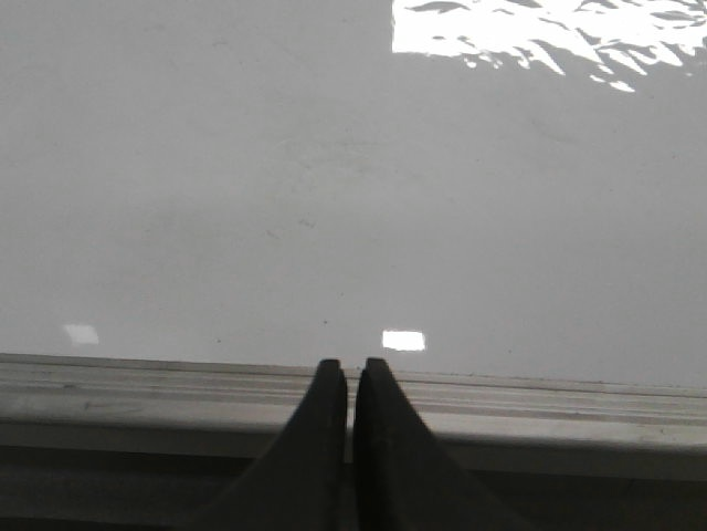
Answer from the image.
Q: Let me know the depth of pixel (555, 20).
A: roughly 0.191 m
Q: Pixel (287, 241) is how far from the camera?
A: roughly 0.180 m
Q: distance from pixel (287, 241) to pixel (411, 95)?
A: roughly 0.065 m
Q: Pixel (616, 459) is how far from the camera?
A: roughly 0.173 m
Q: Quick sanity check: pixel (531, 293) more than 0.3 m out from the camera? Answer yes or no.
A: no
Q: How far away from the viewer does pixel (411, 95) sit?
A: roughly 0.185 m
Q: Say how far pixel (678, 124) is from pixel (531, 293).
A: roughly 0.076 m
